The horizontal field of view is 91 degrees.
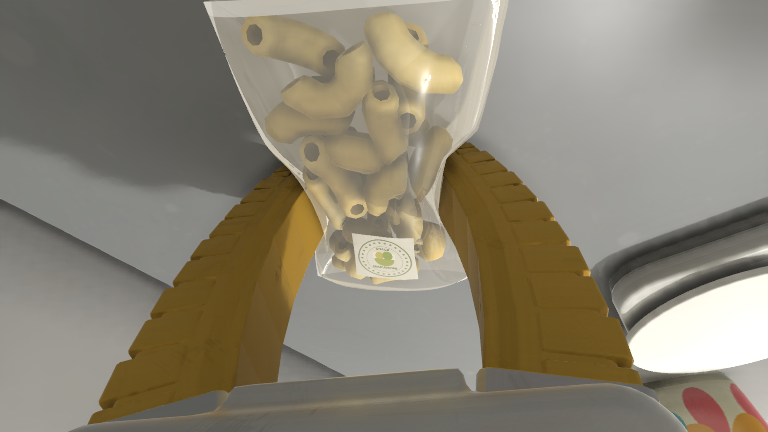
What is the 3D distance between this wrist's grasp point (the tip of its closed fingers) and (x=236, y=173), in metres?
0.07

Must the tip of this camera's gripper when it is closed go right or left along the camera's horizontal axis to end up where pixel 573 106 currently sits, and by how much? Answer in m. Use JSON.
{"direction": "right", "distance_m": 0.079}

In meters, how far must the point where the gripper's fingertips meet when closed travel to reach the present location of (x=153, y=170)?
0.10

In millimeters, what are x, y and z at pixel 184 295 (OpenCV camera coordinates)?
(-48, 19, 90)

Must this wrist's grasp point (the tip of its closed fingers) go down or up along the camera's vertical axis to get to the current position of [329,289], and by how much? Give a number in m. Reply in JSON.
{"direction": "down", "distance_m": 0.060}

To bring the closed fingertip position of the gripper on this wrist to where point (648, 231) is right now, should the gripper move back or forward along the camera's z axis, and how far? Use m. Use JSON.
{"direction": "forward", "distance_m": 0.038}

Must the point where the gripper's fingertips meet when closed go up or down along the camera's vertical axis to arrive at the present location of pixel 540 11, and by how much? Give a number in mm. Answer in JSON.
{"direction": "up", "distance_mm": 55}

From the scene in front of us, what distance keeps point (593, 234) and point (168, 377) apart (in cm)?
20.8

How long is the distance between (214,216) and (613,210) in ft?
0.67

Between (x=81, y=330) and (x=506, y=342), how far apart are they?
0.716 ft

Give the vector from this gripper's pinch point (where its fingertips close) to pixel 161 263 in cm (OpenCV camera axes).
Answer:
(-12.5, 4.1, 4.7)

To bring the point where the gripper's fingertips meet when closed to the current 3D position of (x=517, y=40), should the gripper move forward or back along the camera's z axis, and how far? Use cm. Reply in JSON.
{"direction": "back", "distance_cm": 3.5}

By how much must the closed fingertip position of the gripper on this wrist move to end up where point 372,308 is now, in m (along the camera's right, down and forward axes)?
(-0.005, 0.076, 0.086)

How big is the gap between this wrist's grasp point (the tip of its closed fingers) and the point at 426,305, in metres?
0.12

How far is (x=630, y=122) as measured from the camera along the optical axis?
15.8 cm

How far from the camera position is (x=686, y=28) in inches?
5.18

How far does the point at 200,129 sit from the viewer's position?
0.15m

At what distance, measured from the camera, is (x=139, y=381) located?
6.9cm

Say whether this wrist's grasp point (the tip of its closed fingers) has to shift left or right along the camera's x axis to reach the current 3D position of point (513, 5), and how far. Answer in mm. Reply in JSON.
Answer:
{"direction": "right", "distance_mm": 46}

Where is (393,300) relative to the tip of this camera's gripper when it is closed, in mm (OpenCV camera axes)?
(9, 70, 80)
